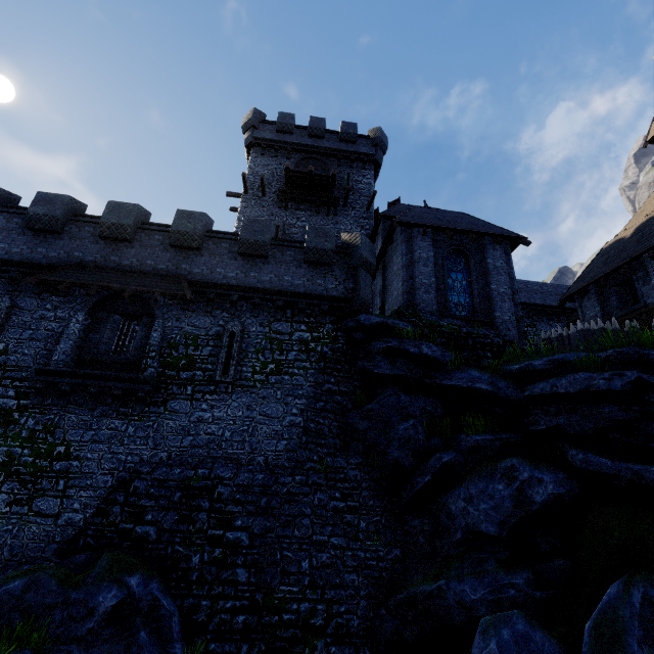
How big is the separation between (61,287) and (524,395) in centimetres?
1721

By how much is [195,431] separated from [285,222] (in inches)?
627

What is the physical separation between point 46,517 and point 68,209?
487 inches

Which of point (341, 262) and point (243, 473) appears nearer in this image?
point (243, 473)

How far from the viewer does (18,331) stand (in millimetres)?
13023

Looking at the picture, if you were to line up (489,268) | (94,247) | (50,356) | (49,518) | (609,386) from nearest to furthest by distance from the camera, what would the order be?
(609,386), (49,518), (50,356), (94,247), (489,268)

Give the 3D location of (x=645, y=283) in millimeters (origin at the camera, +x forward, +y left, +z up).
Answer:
(16141, -15712, 2144)

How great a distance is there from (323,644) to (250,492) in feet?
15.6

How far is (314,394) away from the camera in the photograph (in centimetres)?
1330

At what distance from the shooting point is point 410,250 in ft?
54.1

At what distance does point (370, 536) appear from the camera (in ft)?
36.3

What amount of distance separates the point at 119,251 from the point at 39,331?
441cm

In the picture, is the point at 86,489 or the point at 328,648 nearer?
the point at 328,648

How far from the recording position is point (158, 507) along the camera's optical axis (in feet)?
36.1

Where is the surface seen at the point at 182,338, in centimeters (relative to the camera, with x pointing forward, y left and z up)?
(1365, 604, -49)

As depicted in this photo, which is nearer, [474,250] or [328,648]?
[328,648]

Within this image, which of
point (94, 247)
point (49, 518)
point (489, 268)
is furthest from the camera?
point (489, 268)

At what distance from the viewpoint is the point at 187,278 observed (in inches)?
559

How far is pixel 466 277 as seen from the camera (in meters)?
16.7

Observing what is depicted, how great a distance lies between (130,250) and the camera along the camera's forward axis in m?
14.5

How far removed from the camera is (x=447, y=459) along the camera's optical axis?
10.7 meters

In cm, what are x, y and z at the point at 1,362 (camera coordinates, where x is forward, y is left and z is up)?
(1253, 1247, -135)

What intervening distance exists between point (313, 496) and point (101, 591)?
625 centimetres
